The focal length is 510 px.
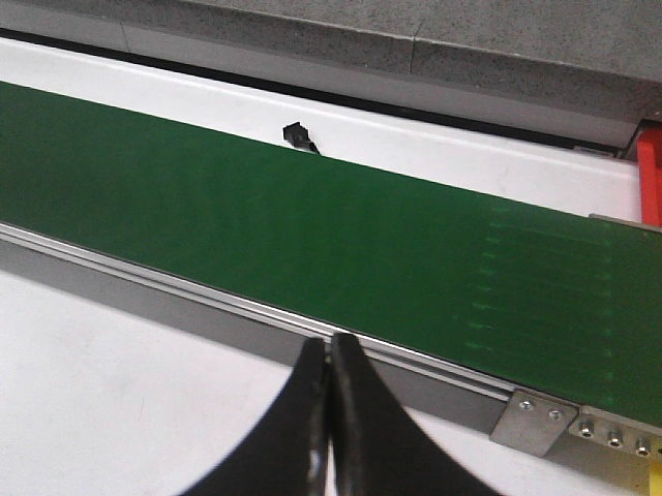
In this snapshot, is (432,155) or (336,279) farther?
(432,155)

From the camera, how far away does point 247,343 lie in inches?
14.48

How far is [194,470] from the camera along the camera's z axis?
31.9 cm

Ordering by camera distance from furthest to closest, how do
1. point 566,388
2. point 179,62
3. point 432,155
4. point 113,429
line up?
1. point 179,62
2. point 432,155
3. point 113,429
4. point 566,388

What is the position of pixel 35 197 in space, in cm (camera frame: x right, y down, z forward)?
(-22.0, -2.9, 38.7)

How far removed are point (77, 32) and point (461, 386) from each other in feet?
2.09

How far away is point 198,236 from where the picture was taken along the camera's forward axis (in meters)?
0.35

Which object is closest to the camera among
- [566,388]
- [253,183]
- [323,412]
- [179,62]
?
[323,412]

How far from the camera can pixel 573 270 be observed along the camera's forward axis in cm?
33.5

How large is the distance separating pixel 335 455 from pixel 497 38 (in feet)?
1.58

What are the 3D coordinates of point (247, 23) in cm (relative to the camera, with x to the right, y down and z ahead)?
(-8.6, -22.8, 54.8)

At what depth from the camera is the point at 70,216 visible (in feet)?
1.22

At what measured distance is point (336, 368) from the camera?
3.77 inches

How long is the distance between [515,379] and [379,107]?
37.5cm

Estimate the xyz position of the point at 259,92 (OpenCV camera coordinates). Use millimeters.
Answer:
(-82, -172, 610)

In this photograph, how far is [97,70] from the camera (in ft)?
2.10

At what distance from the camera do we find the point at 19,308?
0.40 m

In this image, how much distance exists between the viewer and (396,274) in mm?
333

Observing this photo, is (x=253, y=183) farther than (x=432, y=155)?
No

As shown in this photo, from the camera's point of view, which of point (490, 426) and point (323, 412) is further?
point (490, 426)

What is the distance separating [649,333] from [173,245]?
0.30 m

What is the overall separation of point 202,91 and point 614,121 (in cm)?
44.6

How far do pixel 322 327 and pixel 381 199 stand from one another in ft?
0.38
